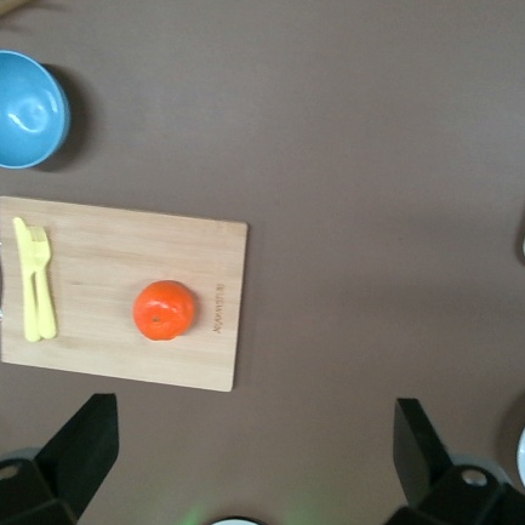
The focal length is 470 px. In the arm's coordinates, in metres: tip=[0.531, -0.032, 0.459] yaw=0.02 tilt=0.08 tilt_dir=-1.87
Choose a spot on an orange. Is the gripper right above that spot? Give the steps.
Orange: pixel (165, 308)
Spot straight below the gripper: (287, 235)
Gap right in the image ≈ -0.152 m
Gap up in the image ≈ -0.079 m
Image right, in the arm's axes = (cos(yaw), sin(yaw)) = (cos(0.02), sin(0.02)) = (1.000, 0.020)
Image up, in the arm's axes = (-sin(yaw), cos(yaw)) = (-0.020, 1.000)
Move = gap right × image right + gap up × image up = -0.152 × (1.000, 0.020) + (-0.079) × (-0.020, 1.000) = (-0.150, -0.082) m
Target = tip + move = (0.531, -0.032) + (-0.150, -0.082) = (0.381, -0.114) m
Distance to move = √((-0.150)² + (-0.082)²) = 0.171 m
Lined up (within 0.02 m)? 0.171 ≥ 0.02, so no
